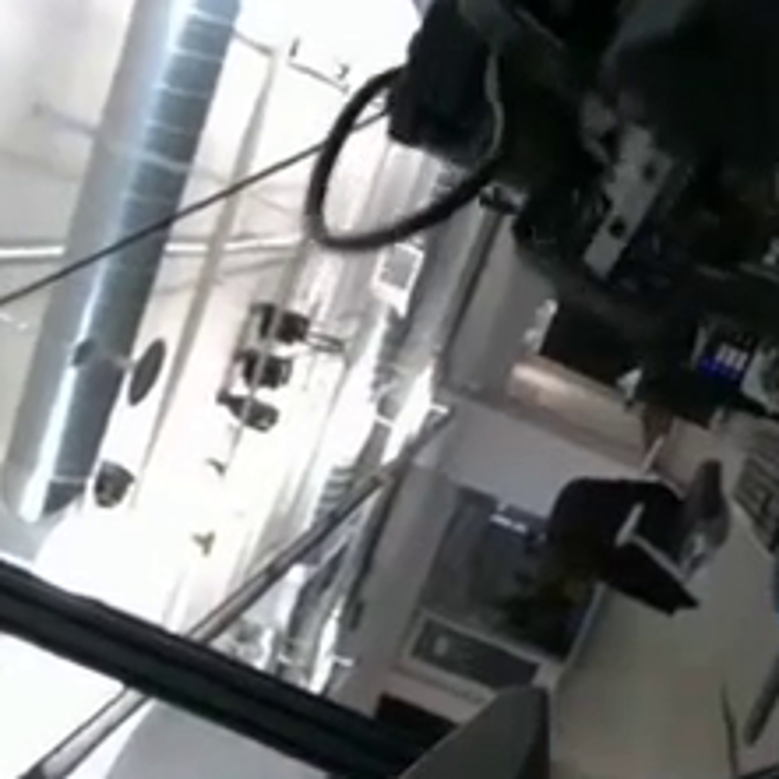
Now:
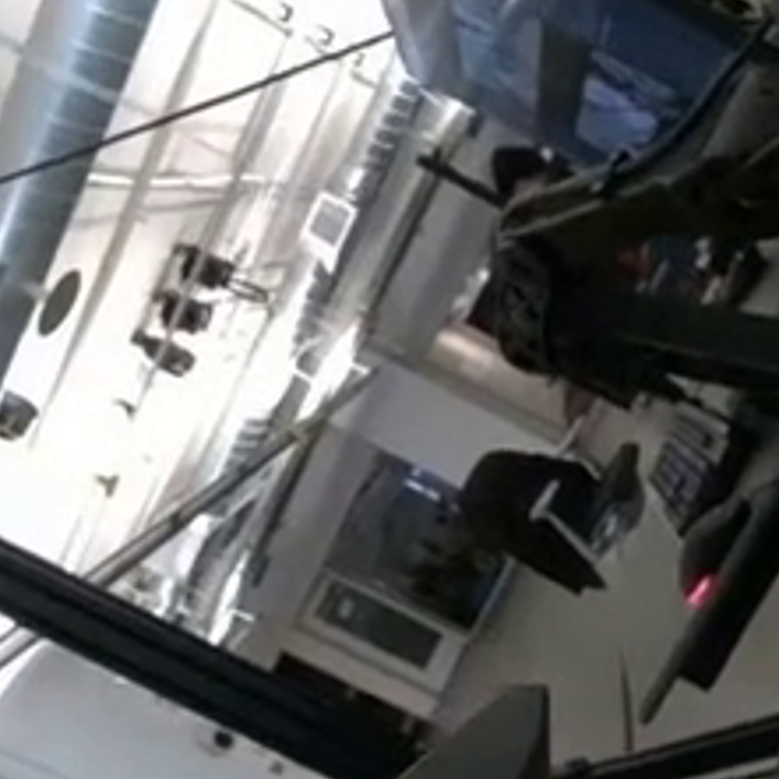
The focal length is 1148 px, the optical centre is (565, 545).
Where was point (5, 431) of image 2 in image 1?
[104, 499]
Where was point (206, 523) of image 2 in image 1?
[301, 572]
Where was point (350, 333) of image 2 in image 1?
[426, 374]
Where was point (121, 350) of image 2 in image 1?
[208, 411]
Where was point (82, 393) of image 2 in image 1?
[174, 455]
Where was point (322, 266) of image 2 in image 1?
[394, 311]
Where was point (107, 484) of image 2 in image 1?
[204, 542]
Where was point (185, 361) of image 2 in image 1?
[269, 416]
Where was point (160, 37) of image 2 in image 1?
[224, 106]
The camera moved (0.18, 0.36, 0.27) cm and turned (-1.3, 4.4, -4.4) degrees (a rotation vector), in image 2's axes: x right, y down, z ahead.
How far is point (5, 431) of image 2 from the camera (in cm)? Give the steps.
In image 1: (104, 499)
Lens distortion: small
With the camera's turn undone = (104, 499) rotated by (1.3, -4.4, 4.4) degrees = (4, 431)
Disparity in x = 4 - 5 = -1 px, too small to triangulate
Depth by eye ≈ 376.8 cm
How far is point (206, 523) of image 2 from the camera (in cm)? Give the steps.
In image 1: (301, 572)
Lens distortion: small
With the camera's turn undone = (301, 572) rotated by (1.3, -4.4, 4.4) degrees = (206, 522)
Disparity in y = 522 - 523 = -1 px, too small to triangulate
Depth by eye ≈ 482.5 cm
